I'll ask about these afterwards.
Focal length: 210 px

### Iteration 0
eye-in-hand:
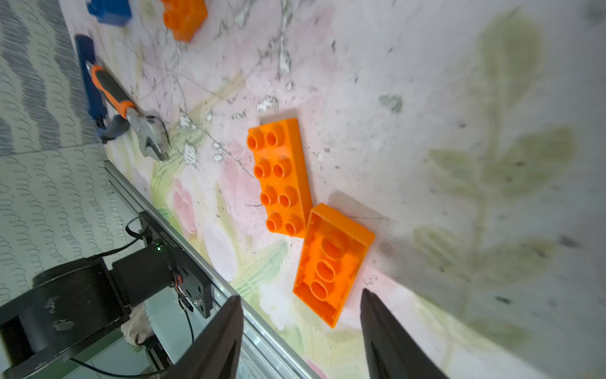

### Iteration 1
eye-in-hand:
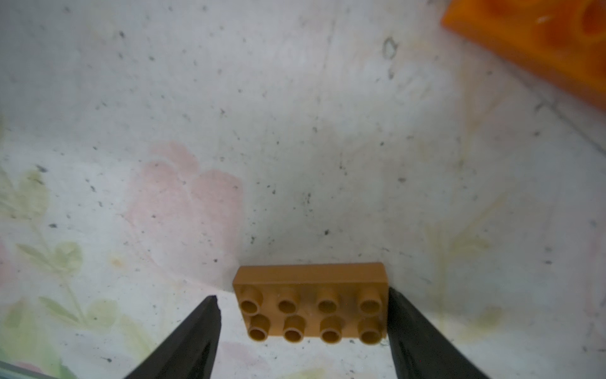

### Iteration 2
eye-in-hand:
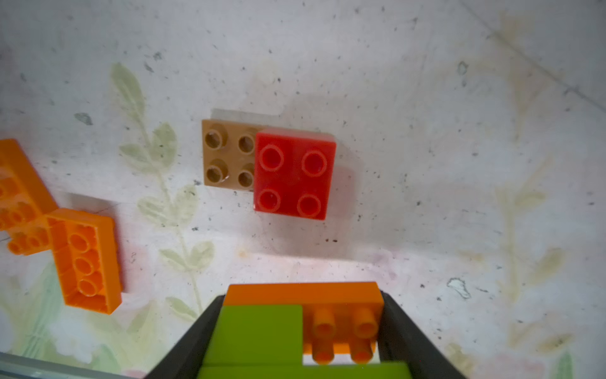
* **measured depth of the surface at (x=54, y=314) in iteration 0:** 8 inches
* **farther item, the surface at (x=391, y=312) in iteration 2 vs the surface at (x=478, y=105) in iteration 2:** the surface at (x=478, y=105) in iteration 2
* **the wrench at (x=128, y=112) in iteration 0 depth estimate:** 10 inches
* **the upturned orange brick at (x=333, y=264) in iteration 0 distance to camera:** 4 inches
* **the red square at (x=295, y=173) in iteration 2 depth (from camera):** 3 inches
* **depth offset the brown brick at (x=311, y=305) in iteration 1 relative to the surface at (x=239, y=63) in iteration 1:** 1 inch
